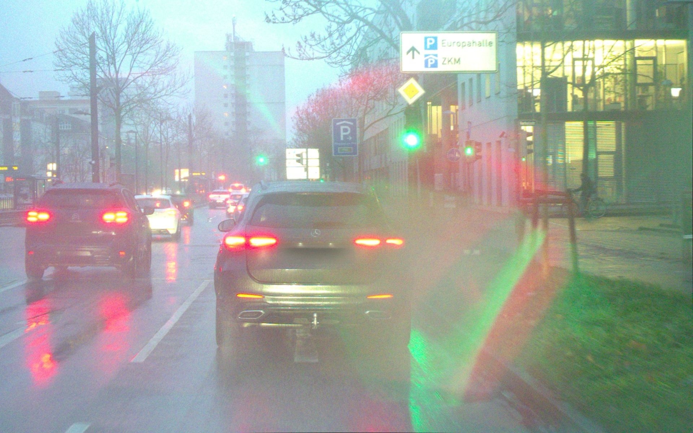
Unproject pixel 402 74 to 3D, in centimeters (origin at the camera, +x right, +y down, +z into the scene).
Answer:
(118, -277, 2499)

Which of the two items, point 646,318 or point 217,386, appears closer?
point 217,386

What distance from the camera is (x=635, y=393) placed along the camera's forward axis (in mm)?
7909

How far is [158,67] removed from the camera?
6524 cm

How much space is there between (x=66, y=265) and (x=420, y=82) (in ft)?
28.0

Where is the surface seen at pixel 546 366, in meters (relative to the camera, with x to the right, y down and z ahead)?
(1.55, 1.17, 9.47)

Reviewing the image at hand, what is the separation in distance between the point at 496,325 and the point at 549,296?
2382 mm

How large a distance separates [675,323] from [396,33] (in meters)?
14.5

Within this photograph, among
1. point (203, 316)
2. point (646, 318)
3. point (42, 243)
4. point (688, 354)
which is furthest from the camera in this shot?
point (42, 243)

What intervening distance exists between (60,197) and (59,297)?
5.26ft

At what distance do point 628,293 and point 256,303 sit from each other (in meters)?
5.19

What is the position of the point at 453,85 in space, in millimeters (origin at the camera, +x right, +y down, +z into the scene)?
(2218, -2540, 25018)

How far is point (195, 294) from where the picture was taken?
418 inches

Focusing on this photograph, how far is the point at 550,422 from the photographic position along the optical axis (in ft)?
26.9

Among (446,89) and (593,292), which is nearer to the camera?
(593,292)

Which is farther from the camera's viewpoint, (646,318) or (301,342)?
(646,318)

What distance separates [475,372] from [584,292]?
4065mm

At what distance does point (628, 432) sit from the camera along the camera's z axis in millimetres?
7003

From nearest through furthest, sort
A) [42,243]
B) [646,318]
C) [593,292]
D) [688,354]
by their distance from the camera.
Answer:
[688,354] → [646,318] → [593,292] → [42,243]

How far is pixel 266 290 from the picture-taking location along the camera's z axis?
422 inches

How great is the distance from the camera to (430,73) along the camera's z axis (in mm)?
24982

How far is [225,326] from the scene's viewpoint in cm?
1065

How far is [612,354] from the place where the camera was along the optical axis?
32.0 ft
